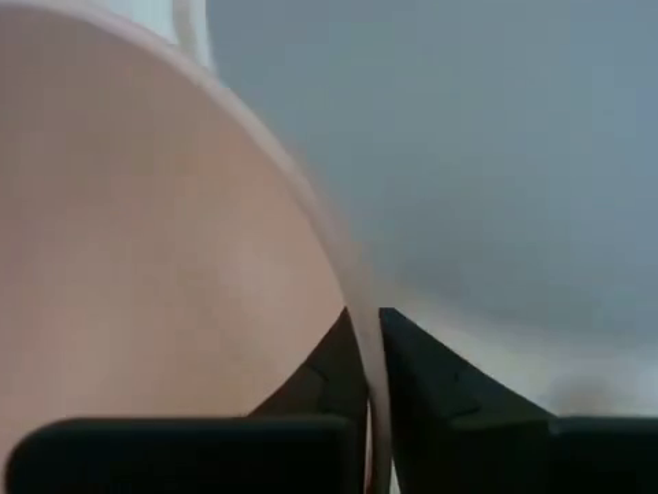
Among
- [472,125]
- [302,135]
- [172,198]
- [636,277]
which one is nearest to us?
[172,198]

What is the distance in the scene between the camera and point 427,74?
20.6 cm

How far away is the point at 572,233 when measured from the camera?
0.600 ft

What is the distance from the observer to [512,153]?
0.630 feet

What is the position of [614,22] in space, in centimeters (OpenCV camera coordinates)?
(11.7, -9.2, 17.9)

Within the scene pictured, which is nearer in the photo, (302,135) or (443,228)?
(443,228)

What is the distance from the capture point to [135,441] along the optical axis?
0.035m

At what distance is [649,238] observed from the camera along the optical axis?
0.568 ft

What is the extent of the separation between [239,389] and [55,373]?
2.35 inches

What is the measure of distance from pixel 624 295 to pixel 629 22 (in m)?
0.111

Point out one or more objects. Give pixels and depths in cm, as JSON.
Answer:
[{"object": "bowl", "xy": [199, 261], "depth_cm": 13.2}]

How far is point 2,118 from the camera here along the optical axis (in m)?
0.122

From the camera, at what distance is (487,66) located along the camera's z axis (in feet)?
0.644

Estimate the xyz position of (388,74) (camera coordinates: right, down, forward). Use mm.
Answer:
(29, -83, 212)

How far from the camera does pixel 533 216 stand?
0.618ft

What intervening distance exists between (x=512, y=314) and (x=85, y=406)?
16.6cm

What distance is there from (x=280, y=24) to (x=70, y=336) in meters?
0.185

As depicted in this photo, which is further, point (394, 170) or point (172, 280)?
point (394, 170)
